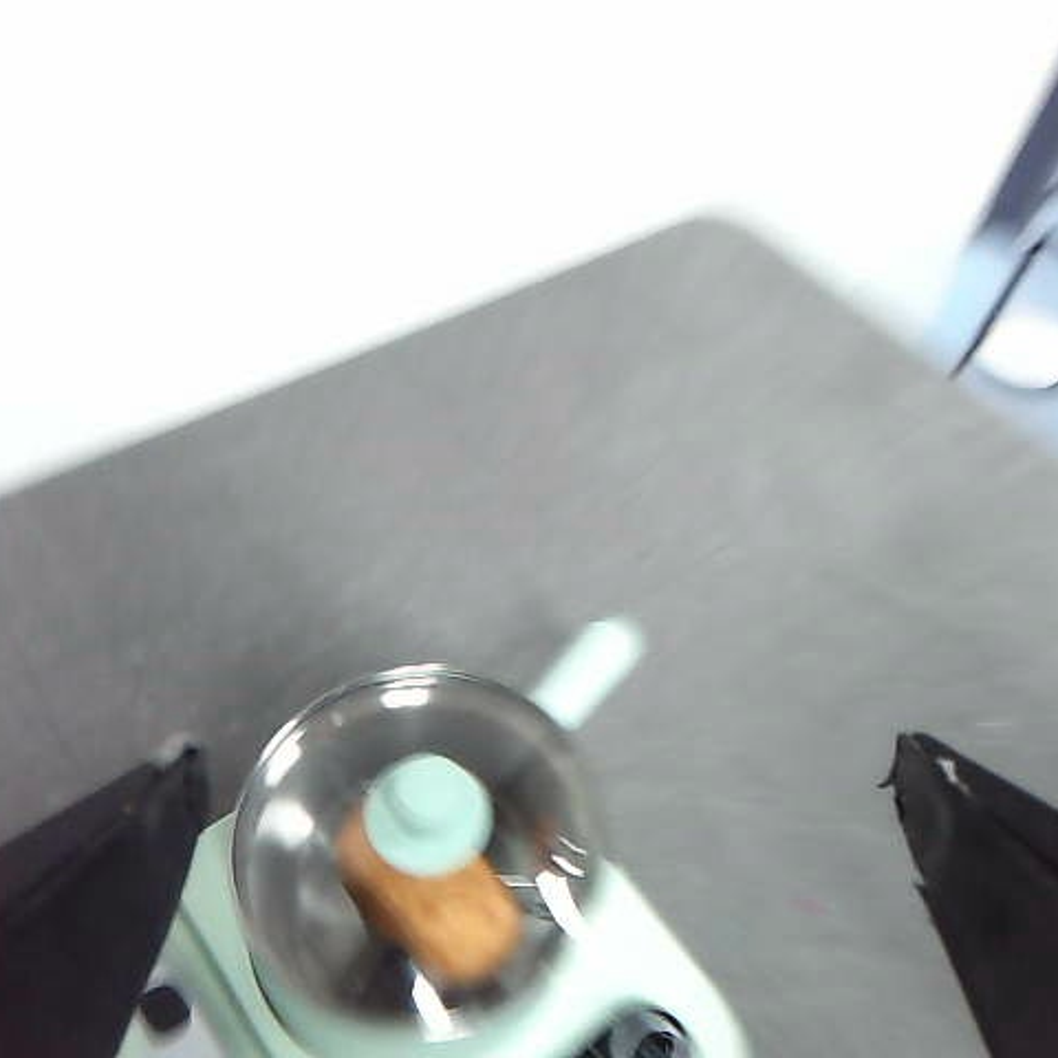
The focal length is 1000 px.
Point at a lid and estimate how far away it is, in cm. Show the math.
Pixel: (415, 838)
Edges: (234, 827), (595, 872)
Apparent span = √((595 − 234)² + (872 − 827)²) = 364 px
Physical span ≈ 15.1 cm
Distance from the camera = focal length × physical span / apparent span = 1000 × 15.1 / 364 = 41.5 cm
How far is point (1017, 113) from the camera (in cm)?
132.2
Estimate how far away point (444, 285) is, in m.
0.837
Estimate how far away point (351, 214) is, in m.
0.721
